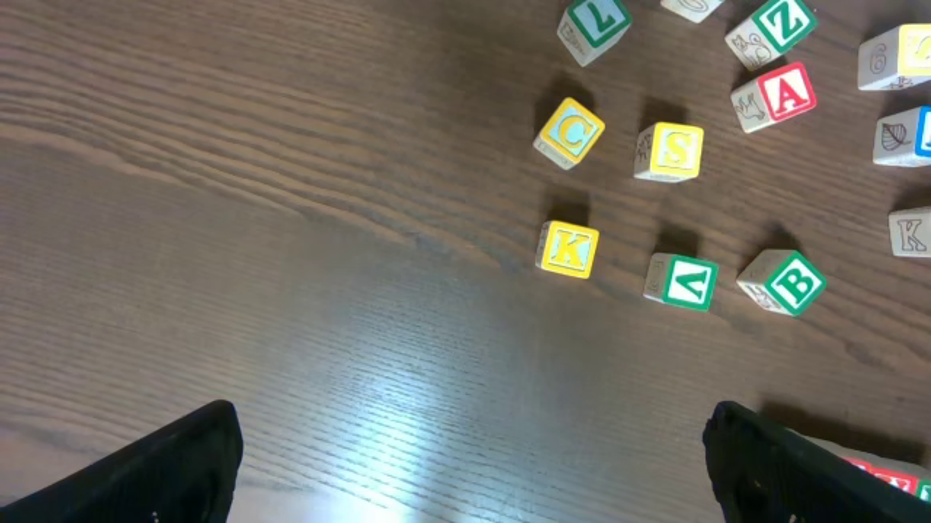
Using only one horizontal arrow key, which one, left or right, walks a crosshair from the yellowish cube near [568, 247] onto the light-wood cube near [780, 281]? right
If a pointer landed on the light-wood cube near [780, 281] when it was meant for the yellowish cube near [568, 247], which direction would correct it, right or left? left
